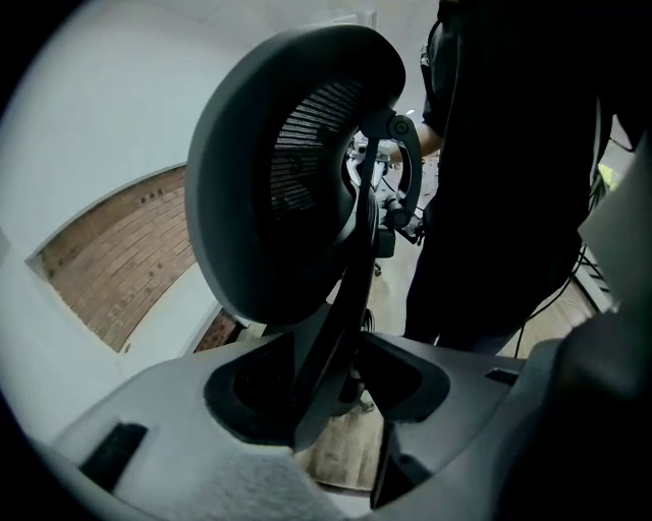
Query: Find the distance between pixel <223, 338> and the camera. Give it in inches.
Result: Pixel <223, 338> sits about 44.2in away.
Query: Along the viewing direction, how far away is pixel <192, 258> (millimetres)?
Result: Close to 941mm.
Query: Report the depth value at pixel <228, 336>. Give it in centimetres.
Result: Its depth is about 117.0cm.
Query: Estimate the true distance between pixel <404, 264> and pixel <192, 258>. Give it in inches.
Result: approx 75.0in
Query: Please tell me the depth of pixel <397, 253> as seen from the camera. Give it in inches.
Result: The camera is 64.1in from pixel <397, 253>.
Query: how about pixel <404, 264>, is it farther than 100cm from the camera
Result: Yes
